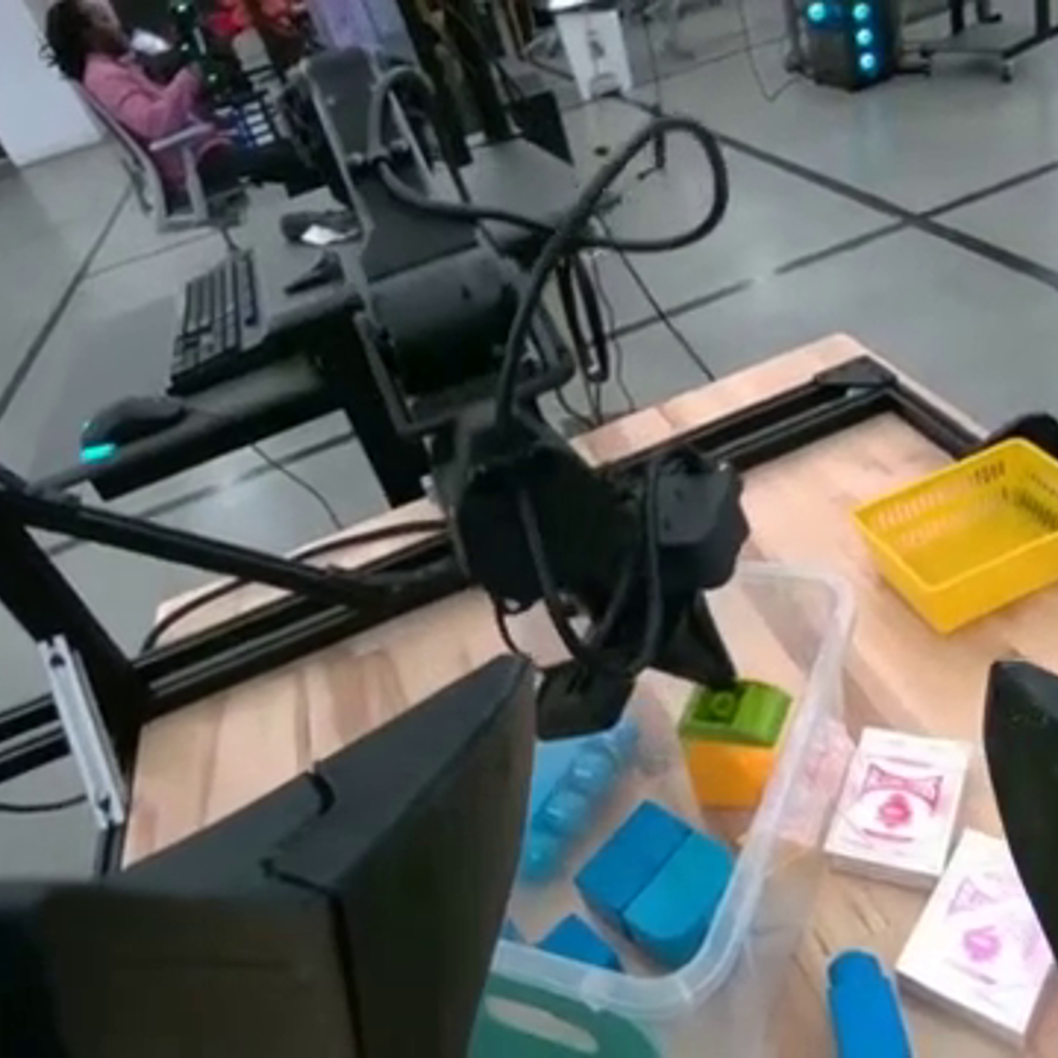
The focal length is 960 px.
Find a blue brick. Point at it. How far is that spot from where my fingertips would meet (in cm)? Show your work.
Where the fingertips would meet: at (767, 694), depth ≈ 10.9 cm
Blue brick: at (677, 906), depth ≈ 51.5 cm
Ahead = object depth − fingertip depth = 51.5 − 10.9 = 40.6 cm
Right of the fingertips ≈ -0.9 cm
Down from the fingertips ≈ 18.4 cm
Distance = √(ahead² + right² + down²) = √(40.6² + (-0.9)² + 18.4²) = 44.6 cm
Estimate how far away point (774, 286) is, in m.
3.291
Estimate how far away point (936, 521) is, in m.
0.739
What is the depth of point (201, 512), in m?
2.866
